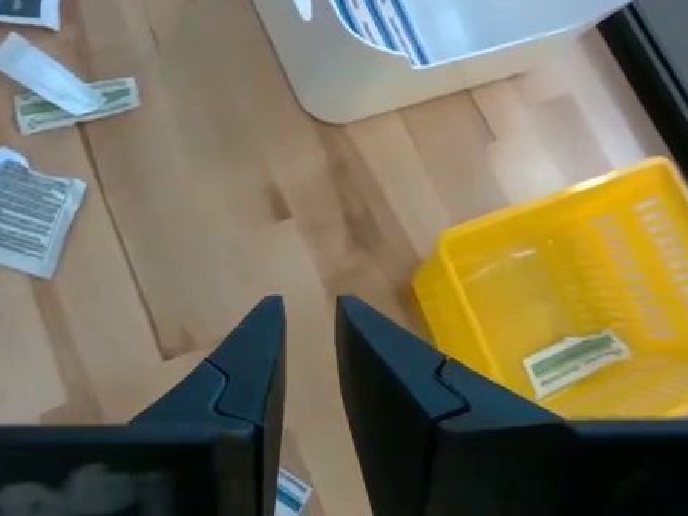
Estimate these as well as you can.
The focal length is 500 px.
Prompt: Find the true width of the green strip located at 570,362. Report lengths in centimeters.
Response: 2.3 cm

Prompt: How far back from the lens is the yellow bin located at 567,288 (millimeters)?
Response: 290 mm

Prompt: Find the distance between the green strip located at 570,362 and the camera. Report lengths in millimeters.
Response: 272 mm

